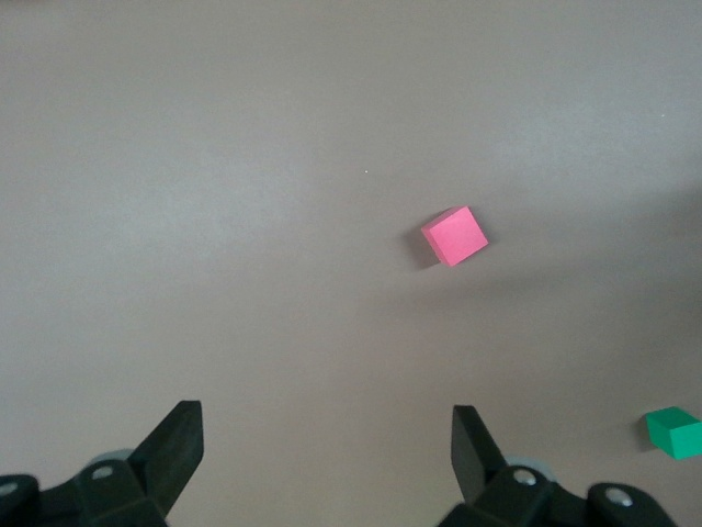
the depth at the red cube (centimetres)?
approx. 56.4 cm

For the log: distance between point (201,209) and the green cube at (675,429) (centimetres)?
approx. 75.7 cm

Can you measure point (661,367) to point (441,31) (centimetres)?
approx. 60.4 cm

